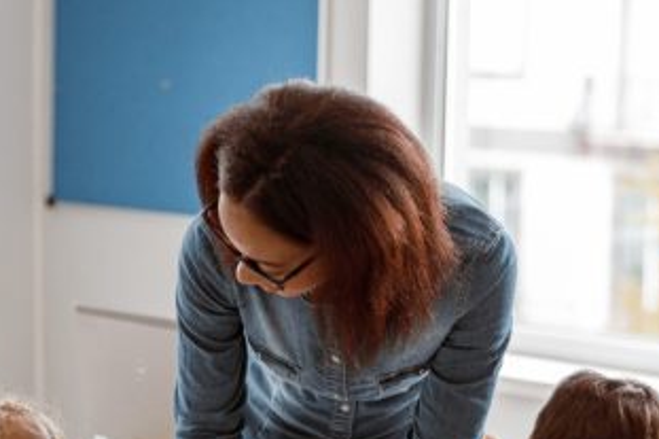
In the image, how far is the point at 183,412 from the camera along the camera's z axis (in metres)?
2.53

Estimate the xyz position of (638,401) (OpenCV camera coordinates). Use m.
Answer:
(0.32, 0.19, 2.15)

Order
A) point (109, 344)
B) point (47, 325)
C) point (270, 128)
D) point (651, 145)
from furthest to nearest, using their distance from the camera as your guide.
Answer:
1. point (47, 325)
2. point (651, 145)
3. point (109, 344)
4. point (270, 128)

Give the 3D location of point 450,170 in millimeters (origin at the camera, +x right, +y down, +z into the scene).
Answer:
(282, -113, 4798)

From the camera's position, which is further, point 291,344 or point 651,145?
point 651,145

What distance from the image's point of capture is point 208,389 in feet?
8.14

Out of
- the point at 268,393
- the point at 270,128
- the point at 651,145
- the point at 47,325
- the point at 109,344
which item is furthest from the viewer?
the point at 47,325

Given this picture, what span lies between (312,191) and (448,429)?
399 mm

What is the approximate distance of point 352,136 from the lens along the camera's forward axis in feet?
6.96

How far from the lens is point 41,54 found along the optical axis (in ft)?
17.5

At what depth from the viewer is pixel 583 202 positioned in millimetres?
4567

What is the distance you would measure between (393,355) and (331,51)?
2437 millimetres

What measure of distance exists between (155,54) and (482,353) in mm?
2820

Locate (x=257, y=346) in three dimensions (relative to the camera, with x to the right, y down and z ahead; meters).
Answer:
(-0.09, 0.15, 2.44)

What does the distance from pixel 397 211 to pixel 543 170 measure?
8.33 ft

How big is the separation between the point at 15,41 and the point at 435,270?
3.25m

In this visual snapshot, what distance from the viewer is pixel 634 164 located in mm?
4487

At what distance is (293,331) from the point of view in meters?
2.38

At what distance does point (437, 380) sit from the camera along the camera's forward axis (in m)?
2.35

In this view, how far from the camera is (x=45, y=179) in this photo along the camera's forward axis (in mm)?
5356

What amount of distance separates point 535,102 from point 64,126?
4.31 ft

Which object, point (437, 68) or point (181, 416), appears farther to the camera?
point (437, 68)

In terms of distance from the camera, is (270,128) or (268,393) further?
(268,393)
